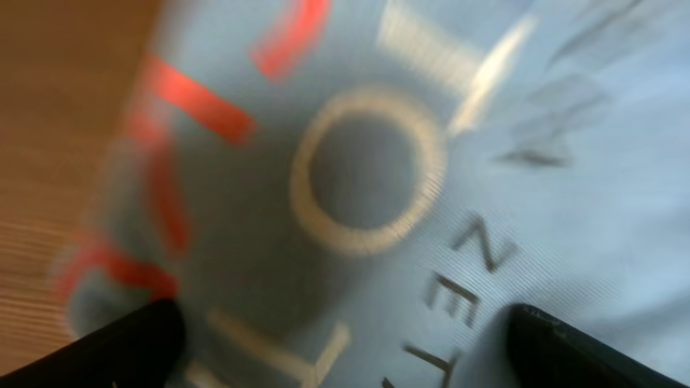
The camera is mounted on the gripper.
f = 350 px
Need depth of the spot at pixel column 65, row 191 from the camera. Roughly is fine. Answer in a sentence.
The camera is separated from the spot at pixel column 65, row 191 by 11 inches.

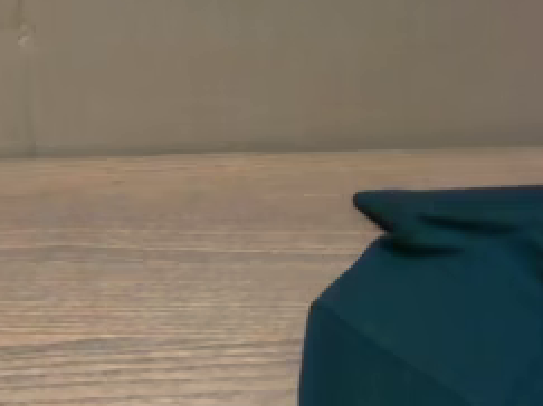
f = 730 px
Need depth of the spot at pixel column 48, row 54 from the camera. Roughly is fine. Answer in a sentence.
The camera is separated from the spot at pixel column 48, row 54 by 23 inches.

